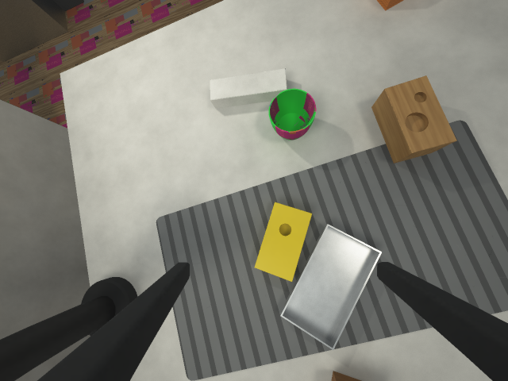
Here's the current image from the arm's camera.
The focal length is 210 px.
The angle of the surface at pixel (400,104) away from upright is 90 degrees.
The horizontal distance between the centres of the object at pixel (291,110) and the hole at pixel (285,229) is 17 centimetres.
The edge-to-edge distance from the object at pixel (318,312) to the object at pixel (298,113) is 13 centimetres.
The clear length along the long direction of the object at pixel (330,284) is 14 centimetres.
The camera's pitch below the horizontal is 77 degrees.
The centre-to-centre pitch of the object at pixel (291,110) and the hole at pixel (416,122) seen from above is 16 centimetres.
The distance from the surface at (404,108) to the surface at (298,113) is 14 centimetres.
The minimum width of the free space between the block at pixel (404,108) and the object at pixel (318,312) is 13 centimetres.
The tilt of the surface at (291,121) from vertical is 90 degrees.
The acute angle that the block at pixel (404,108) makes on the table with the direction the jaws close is 76 degrees.
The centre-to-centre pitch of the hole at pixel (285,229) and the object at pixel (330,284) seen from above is 9 centimetres.
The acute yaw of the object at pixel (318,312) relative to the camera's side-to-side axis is 61 degrees.
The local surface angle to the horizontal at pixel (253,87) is 0 degrees.
